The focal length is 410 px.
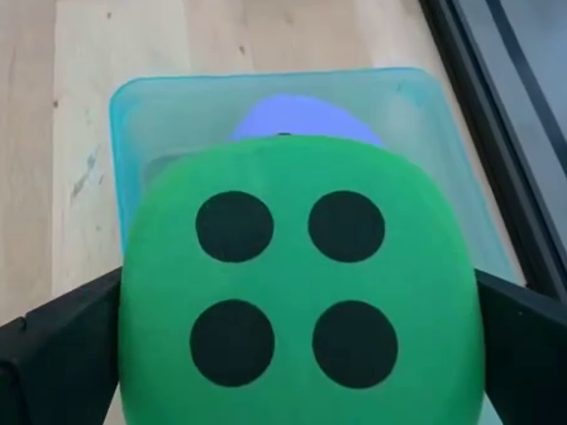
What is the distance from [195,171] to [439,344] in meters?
0.062

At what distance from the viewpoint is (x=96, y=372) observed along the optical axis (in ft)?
0.263

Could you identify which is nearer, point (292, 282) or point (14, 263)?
point (292, 282)

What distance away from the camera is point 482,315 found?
0.304ft

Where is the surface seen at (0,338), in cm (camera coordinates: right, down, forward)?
(-4.6, 2.0, 6.3)

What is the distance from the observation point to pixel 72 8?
0.259 meters

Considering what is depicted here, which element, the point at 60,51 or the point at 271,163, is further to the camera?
the point at 60,51

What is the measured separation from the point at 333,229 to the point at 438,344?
0.032 meters

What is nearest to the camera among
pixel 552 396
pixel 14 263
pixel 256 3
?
pixel 552 396

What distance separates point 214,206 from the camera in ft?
0.286

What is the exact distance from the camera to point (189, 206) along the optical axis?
86 mm

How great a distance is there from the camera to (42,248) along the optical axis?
0.687 feet

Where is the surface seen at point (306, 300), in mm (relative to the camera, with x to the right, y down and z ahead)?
(5, 18, 86)

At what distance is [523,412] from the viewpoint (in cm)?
8.3

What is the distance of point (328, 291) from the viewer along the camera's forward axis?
86 mm

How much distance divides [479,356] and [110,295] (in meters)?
0.078

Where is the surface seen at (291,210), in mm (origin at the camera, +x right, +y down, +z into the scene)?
(2, 0, 88)

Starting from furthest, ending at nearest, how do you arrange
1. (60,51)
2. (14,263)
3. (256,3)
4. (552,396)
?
(256,3) > (60,51) > (14,263) > (552,396)

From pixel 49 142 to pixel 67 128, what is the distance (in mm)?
13

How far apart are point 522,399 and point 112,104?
0.242m

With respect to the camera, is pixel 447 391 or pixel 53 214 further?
pixel 53 214

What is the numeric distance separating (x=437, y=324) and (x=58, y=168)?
0.709 ft

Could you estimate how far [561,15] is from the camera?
1.599 metres
